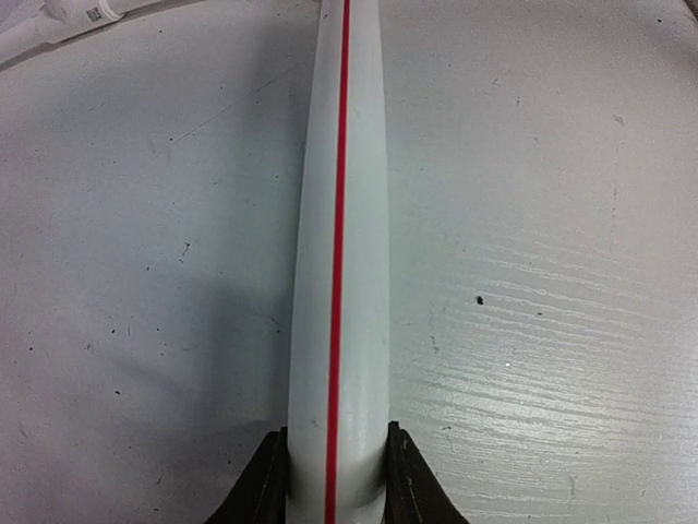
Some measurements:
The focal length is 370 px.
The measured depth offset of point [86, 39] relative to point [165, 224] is 6.4 cm.
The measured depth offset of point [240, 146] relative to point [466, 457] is 4.4 cm.
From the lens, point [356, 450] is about 7.9 cm away.
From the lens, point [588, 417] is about 9.1 cm away.
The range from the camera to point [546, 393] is 9.6 cm.
